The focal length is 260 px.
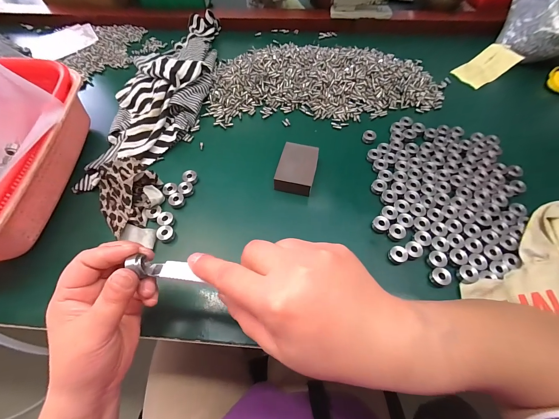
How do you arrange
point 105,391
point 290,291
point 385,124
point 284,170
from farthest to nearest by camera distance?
point 385,124, point 284,170, point 105,391, point 290,291

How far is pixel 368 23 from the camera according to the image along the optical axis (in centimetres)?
54.6

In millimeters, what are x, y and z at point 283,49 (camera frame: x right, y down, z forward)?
(7, -308, 496)

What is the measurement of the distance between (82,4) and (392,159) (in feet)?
2.450

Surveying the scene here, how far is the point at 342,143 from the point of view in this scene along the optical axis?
0.403m

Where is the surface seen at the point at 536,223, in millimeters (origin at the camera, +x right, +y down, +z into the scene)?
(313, 17, 314)

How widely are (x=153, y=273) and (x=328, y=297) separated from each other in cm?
13.9

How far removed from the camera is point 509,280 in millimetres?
286

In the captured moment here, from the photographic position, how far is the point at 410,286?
0.965 ft

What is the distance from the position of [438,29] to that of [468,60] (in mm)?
107

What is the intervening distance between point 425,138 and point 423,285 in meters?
0.235

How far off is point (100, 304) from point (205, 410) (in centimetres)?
33.8

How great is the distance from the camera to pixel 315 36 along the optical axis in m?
0.550

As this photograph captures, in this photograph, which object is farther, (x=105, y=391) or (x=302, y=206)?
(x=302, y=206)

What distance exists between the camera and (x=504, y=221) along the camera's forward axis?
0.323 metres

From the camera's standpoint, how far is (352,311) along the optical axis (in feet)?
0.479

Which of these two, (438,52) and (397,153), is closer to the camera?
(397,153)

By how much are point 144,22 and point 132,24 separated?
0.027 metres

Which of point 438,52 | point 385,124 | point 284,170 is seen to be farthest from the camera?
point 438,52

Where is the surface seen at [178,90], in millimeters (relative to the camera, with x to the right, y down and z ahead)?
(-161, -190, 409)

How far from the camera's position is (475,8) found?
1.786 feet

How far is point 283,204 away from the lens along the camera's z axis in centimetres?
35.9

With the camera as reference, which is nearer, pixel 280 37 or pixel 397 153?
pixel 397 153
